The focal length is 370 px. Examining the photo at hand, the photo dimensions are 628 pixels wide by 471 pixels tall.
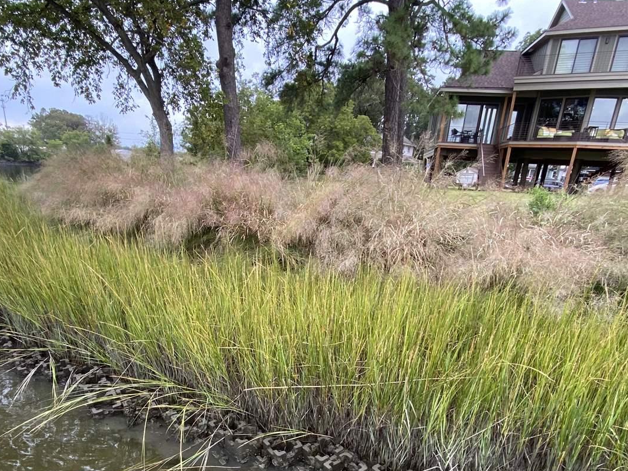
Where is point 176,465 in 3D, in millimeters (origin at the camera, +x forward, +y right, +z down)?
(2287, -923, 1535)

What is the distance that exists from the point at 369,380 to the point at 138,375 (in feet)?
6.31

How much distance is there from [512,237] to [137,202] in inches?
181

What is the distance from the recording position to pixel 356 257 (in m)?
3.79

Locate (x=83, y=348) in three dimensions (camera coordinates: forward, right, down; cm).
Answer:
(320, -213, 105)

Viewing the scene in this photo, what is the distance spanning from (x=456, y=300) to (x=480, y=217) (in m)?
1.78

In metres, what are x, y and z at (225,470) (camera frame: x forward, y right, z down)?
(2.24, -0.57, 1.53)

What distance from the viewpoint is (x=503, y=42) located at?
325 inches

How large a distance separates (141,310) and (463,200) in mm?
3825

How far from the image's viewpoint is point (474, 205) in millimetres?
4457

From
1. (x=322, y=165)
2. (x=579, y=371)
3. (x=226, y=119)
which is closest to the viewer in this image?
(x=579, y=371)

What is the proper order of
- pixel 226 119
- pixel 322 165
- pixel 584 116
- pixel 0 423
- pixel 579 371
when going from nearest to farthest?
pixel 579 371 < pixel 0 423 < pixel 322 165 < pixel 226 119 < pixel 584 116

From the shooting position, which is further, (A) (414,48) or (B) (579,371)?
(A) (414,48)

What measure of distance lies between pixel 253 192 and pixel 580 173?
17526mm

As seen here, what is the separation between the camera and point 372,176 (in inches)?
184

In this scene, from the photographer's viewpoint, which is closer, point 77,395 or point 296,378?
point 296,378

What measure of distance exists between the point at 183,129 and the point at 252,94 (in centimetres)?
1262

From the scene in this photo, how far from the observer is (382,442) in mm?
2298

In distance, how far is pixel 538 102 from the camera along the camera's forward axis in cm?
1730

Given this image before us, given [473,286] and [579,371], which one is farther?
[473,286]

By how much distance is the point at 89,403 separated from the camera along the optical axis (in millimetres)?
2417

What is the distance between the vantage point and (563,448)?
6.37 feet

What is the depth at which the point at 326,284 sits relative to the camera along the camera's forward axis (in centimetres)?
296
